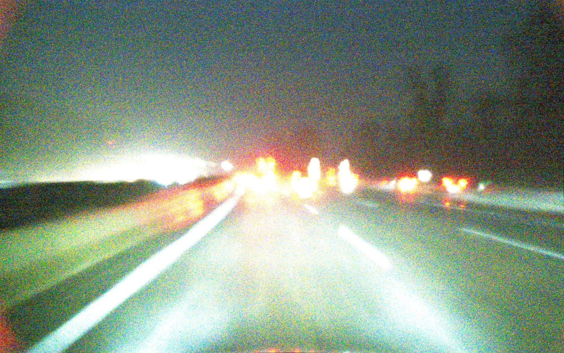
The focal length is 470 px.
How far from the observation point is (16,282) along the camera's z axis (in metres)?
5.68

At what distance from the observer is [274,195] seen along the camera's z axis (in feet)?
108

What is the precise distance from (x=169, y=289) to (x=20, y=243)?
192 cm

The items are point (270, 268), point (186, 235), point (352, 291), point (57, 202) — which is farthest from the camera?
point (186, 235)

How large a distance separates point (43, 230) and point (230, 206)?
16743 mm

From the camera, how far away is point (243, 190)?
32852 mm

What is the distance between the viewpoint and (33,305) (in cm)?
553

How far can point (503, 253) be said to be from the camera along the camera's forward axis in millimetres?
9362

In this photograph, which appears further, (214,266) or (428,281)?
(214,266)

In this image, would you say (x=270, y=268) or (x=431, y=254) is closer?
(x=270, y=268)

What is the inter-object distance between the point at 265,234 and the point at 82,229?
5.09 meters

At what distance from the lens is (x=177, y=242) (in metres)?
10.4

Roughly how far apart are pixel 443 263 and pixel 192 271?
13.9ft

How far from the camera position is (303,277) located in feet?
23.2

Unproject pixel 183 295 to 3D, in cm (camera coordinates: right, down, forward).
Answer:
(-128, 144, 588)

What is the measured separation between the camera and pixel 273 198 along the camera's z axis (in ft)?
108

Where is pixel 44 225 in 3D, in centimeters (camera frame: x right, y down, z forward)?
(-340, 70, 666)

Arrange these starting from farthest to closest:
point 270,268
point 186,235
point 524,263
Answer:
point 186,235 > point 524,263 > point 270,268

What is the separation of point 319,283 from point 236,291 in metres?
1.28

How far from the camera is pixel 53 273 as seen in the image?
6.54m

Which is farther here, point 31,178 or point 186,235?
point 186,235

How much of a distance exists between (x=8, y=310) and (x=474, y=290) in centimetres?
569

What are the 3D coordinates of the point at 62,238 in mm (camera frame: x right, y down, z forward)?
(-3400, 936, 7187)
